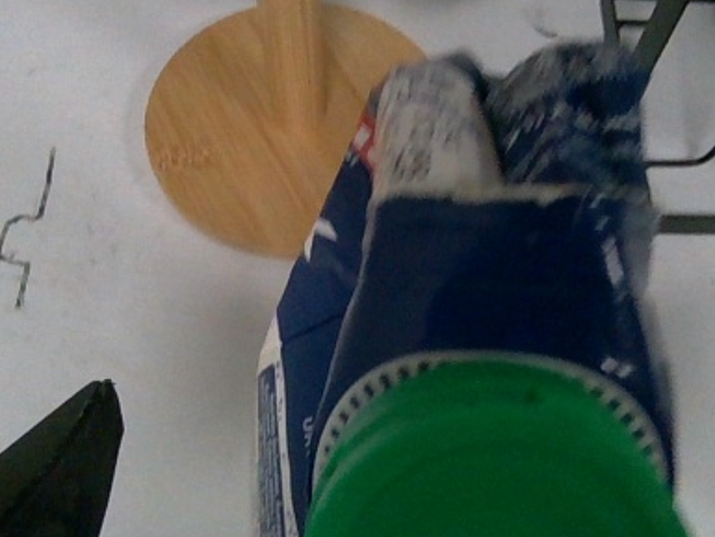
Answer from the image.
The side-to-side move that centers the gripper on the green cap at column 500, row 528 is 0.002 meters right.
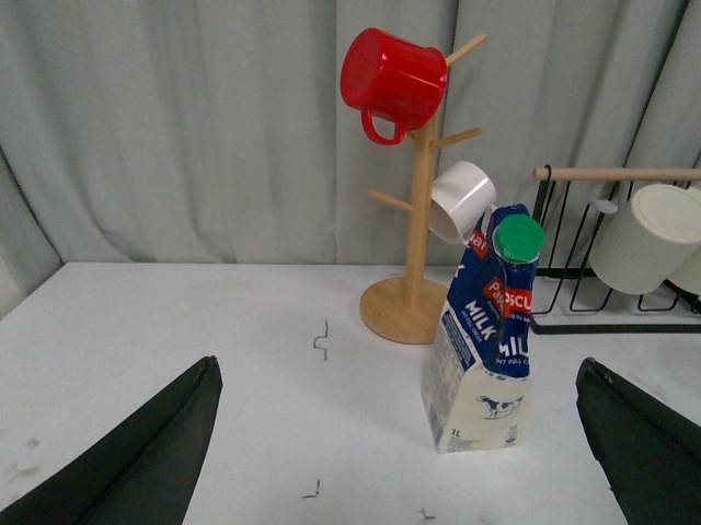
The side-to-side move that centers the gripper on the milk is 0.090 meters right.
